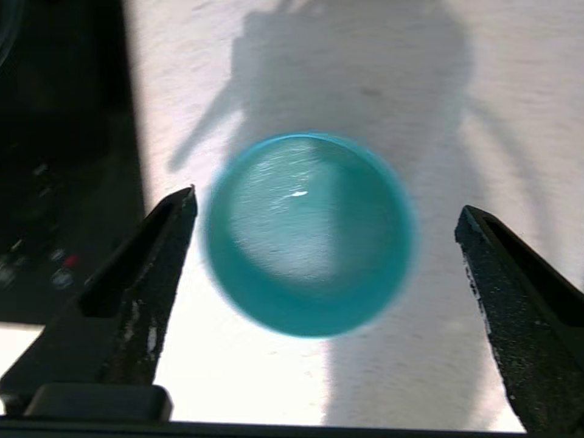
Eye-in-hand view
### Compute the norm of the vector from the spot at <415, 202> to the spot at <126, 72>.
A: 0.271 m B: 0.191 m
B

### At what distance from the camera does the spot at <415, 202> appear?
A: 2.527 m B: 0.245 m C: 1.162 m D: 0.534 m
B

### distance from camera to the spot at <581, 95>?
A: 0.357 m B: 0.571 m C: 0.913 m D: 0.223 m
D

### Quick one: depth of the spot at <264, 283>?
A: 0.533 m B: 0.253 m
B

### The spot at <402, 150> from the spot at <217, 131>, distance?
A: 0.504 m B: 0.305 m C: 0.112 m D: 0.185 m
C

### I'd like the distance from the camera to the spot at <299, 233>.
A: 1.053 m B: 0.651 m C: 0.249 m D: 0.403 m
C

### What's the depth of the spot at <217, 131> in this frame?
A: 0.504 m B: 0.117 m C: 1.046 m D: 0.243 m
D

